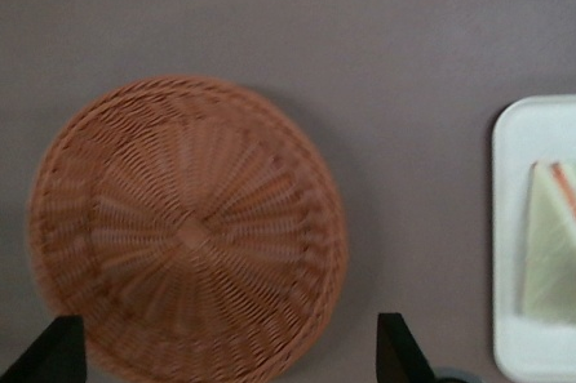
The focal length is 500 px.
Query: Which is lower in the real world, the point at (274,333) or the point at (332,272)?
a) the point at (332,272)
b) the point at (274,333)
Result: b
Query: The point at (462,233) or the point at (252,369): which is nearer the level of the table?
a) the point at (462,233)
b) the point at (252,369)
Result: a
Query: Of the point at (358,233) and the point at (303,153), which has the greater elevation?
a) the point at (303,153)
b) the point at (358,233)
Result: a
